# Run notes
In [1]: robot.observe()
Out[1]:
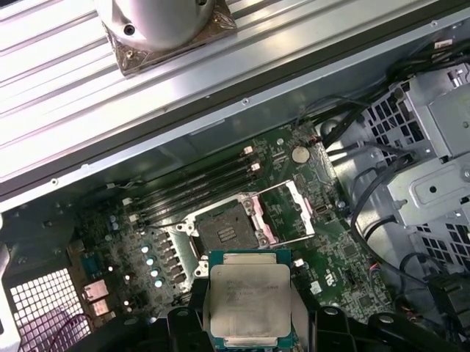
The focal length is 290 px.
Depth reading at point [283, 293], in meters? Around 0.153 meters
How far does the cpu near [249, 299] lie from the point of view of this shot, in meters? Around 0.153 meters
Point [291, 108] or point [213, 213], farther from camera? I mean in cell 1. Point [213, 213]
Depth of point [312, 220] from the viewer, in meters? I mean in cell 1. Around 0.334 meters
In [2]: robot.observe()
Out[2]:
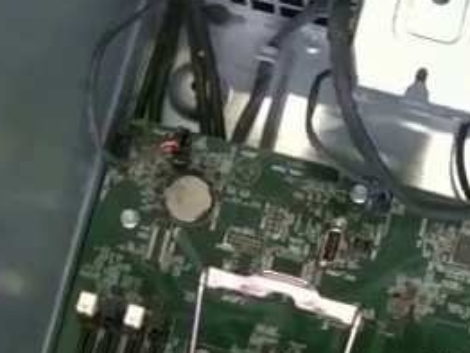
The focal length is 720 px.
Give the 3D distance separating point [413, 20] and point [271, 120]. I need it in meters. Around 0.109 meters
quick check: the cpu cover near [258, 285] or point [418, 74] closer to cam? Point [418, 74]
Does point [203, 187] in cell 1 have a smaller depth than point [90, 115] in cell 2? No
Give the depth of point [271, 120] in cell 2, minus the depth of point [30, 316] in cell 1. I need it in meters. 0.103 meters
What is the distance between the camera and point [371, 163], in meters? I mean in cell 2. Around 0.269 meters
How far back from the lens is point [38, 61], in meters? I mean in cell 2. Around 0.238 meters
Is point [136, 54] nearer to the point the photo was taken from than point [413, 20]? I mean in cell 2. No
